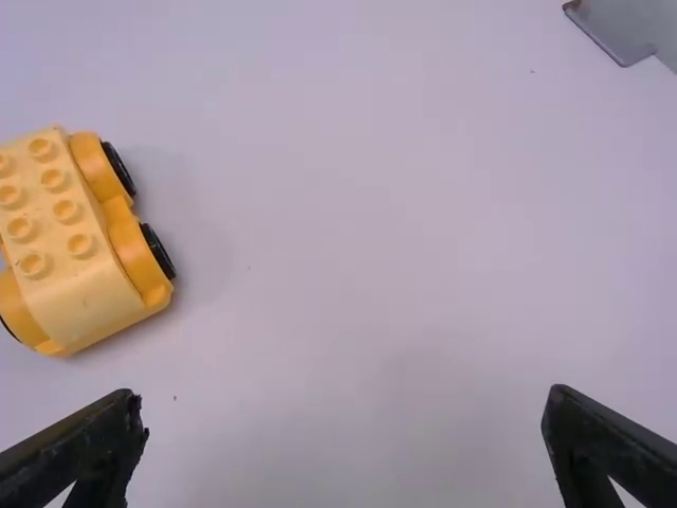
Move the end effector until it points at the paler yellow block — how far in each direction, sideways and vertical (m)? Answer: For a straight-on approach to the paler yellow block, shift the end effector 0.091 m to the left and 0.004 m up.
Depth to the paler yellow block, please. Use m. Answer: From the look of it, the paler yellow block is 0.147 m from the camera.
